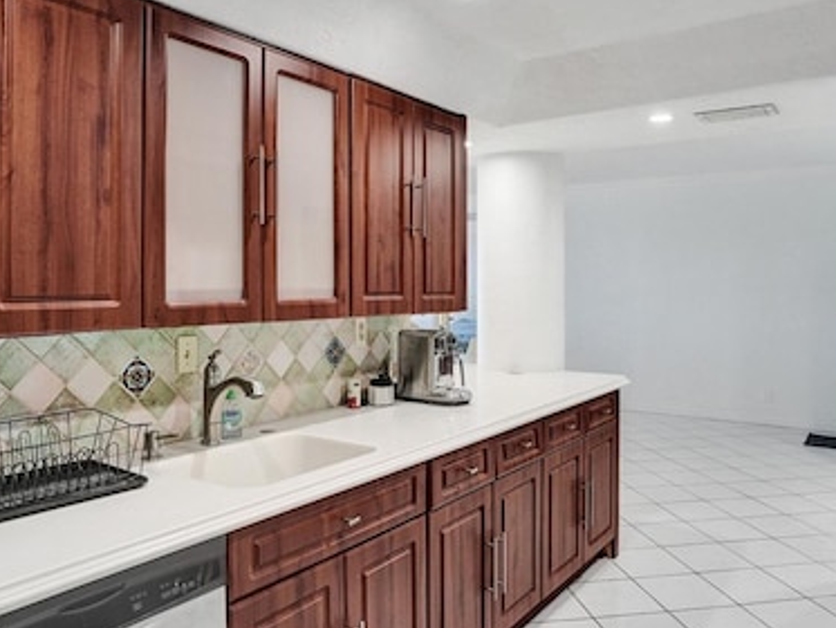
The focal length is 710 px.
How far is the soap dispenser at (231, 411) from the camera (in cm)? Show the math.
Edge pixels: (231, 388), (231, 440)
Actual size ≈ 17.2 cm
Size in the image = 440 - 388 = 52 px
Depth = focal length × actual size / size in the image = 710 × 17.2 / 52 = 234.8 cm
